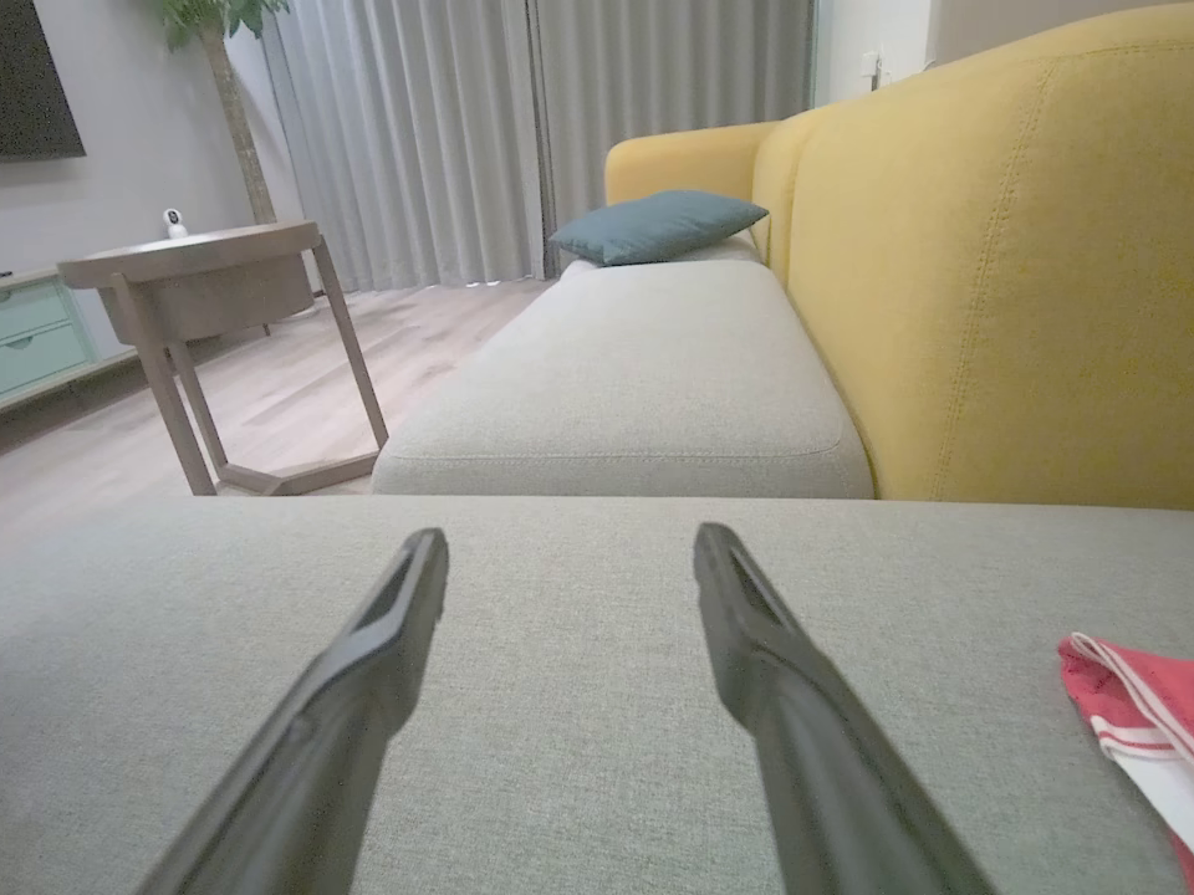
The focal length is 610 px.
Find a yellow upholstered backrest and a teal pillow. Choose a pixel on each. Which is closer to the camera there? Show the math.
Yellow upholstered backrest: at (1072, 244), depth ~ 42.1 cm
Teal pillow: at (641, 231), depth ~ 160.9 cm
Compare the depths: 42.1 < 160.9
Answer: yellow upholstered backrest
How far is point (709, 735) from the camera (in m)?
0.262
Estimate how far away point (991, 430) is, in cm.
49.8
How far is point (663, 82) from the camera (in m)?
3.206
